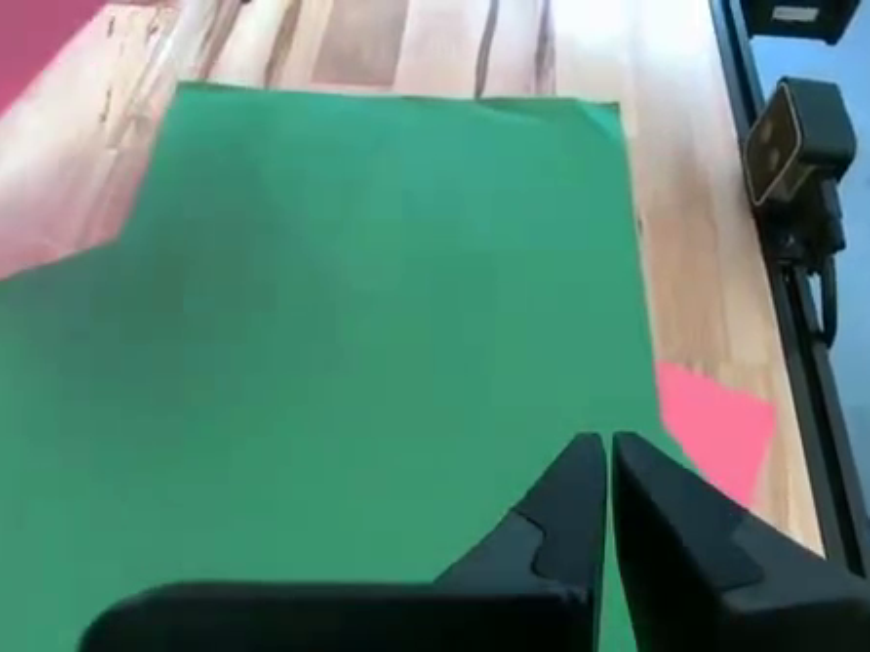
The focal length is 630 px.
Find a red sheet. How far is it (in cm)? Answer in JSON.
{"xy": [712, 424], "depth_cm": 25.4}
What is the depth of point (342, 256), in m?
0.280
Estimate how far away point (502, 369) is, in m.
0.257
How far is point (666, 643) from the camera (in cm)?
7.3
